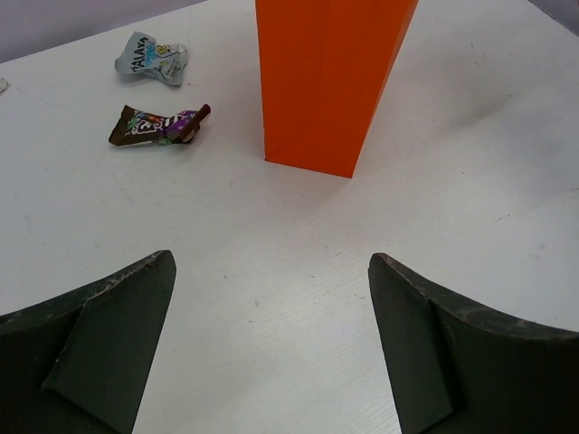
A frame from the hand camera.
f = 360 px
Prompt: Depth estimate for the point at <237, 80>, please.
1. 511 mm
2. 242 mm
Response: 1.

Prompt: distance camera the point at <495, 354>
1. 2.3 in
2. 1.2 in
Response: 1.

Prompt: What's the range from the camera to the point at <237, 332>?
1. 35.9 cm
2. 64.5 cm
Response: 1.

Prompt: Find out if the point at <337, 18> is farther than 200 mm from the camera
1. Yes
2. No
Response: 1.

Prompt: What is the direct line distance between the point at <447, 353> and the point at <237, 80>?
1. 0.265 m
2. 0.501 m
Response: 2.

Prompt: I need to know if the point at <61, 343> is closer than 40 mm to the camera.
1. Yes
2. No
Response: 2.

